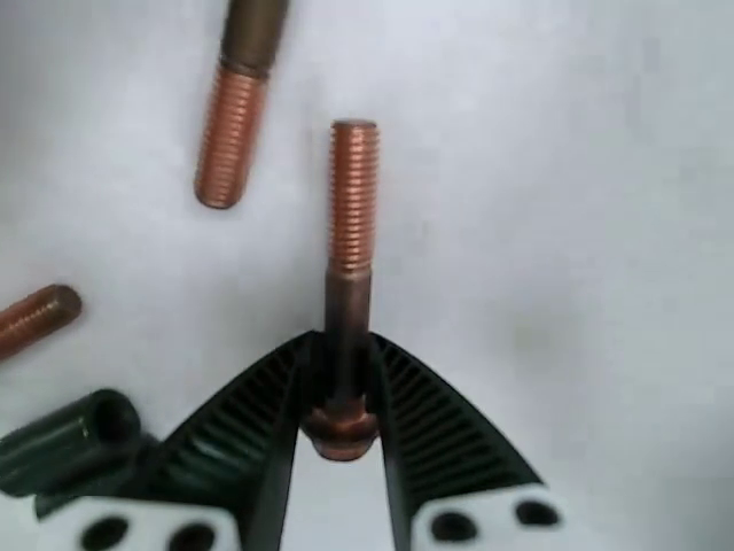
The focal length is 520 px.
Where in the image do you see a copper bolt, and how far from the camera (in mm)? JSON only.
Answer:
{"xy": [351, 229], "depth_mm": 109}

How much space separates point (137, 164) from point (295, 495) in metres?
0.107

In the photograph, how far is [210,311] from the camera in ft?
0.416

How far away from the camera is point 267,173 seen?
11.0cm

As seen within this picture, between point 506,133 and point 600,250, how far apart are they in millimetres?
37

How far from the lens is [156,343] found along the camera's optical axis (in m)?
0.131

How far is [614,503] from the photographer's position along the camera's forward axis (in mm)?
162

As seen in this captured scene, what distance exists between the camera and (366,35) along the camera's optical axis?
0.098 meters

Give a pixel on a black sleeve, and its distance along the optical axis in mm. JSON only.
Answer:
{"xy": [69, 442], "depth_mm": 125}

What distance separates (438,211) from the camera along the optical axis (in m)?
0.115

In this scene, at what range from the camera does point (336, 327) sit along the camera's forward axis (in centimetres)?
11.9

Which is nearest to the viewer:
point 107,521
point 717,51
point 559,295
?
point 107,521

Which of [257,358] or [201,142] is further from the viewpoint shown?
[257,358]

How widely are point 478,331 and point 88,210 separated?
0.095 metres

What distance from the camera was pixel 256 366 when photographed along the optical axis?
0.114m

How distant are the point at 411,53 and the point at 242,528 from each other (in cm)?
8.7

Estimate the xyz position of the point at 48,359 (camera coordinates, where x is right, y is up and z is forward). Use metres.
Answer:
(-0.081, -0.022, 0.133)

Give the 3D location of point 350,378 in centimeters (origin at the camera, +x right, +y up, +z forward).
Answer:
(-0.4, -2.4, 12.3)

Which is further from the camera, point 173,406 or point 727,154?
point 173,406
